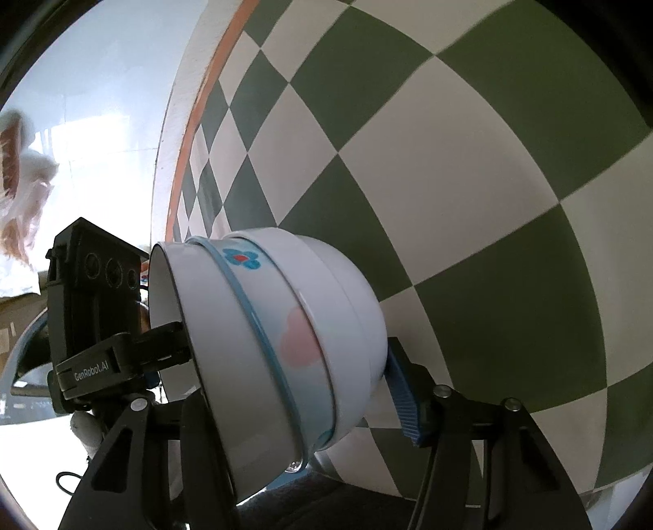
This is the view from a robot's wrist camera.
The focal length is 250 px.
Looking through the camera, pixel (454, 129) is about 7.6 cm away.
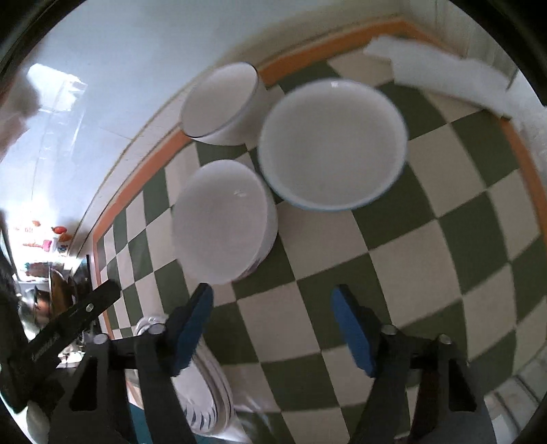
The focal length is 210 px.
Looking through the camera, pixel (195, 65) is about 22.2 cm away.
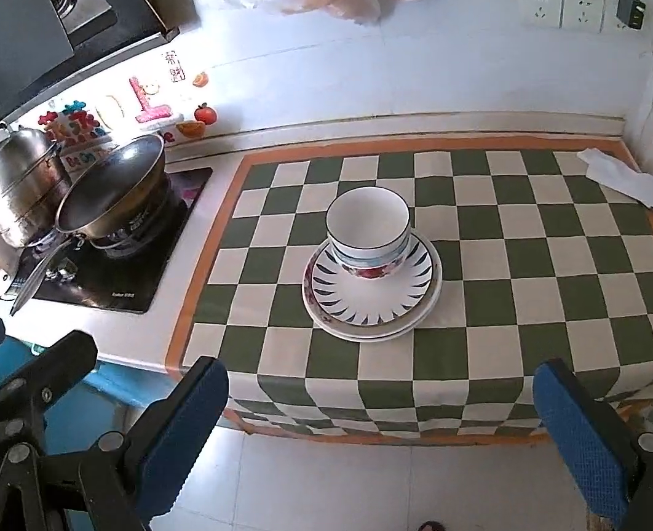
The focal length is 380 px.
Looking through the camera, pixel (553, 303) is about 50.9 cm away.
